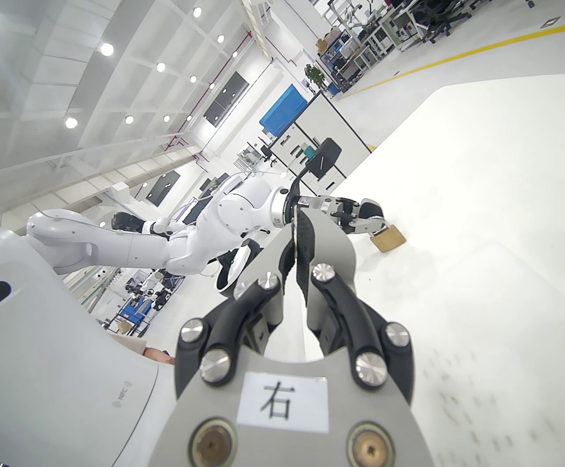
Operator: Pixel 494,180 nearer to the lens than pixel 199,148?
(A) Yes
(B) No
Robot: A
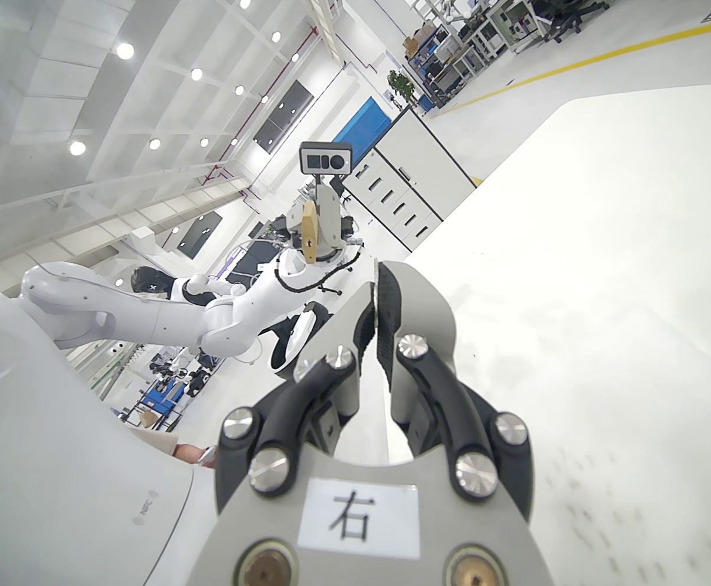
Operator: The padlock at 310,234 nearer to the lens than the key at 375,296?
(A) No
(B) Yes
Robot: A
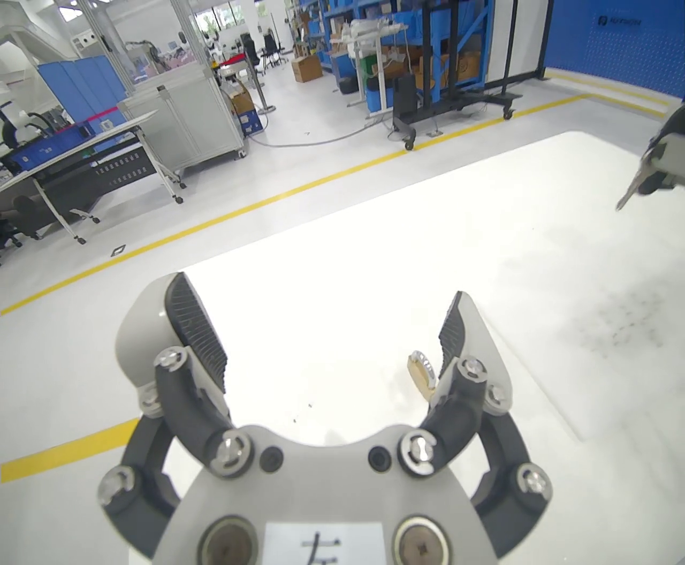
Operator: Pixel 67,438 nearer to the lens than pixel 462,418?
(A) Yes
(B) No
Robot: B
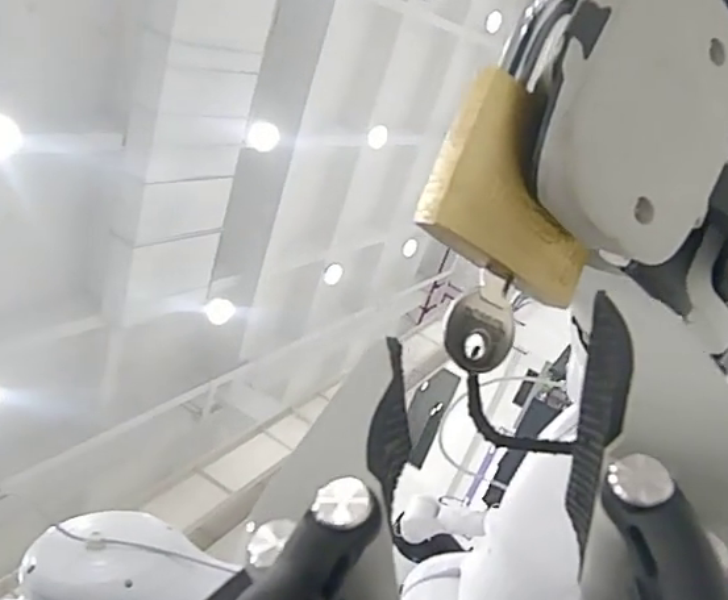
Operator: Pixel 469,133 nearer to the lens than pixel 308,50?
(A) No
(B) Yes
Robot: B
